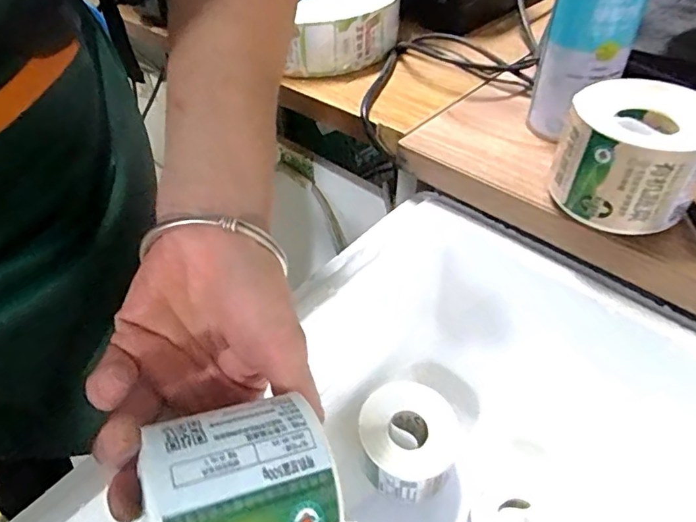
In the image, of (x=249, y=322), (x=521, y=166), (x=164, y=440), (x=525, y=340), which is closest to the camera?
(x=164, y=440)

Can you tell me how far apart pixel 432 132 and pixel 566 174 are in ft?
0.38

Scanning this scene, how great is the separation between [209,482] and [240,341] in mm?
63

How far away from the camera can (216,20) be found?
23.5cm

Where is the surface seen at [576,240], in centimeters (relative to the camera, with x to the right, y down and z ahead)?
(14.1, -1.4, 34.1)

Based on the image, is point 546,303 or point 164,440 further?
point 546,303

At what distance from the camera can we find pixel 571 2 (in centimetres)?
32.8

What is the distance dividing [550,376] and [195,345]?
1.002ft

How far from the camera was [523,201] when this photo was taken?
1.158ft

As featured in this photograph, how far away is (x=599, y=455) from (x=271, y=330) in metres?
0.33

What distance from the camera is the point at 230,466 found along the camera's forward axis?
163mm

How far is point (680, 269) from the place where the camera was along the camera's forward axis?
12.18 inches

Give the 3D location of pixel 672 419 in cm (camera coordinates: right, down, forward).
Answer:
(20.6, 10.1, 36.6)

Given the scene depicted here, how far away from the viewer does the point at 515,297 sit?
0.40 metres

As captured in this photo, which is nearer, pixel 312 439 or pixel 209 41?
pixel 312 439

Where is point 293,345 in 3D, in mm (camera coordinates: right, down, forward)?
(-23, 34, 211)

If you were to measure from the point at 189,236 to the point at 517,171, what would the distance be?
244 millimetres

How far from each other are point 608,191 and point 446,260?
5.97 inches

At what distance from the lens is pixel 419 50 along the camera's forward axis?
19.15 inches

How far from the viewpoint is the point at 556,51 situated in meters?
0.36

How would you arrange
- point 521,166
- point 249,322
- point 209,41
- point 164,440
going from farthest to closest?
point 521,166, point 209,41, point 249,322, point 164,440

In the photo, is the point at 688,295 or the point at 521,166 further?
the point at 521,166

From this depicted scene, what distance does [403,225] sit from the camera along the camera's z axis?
1.438 feet
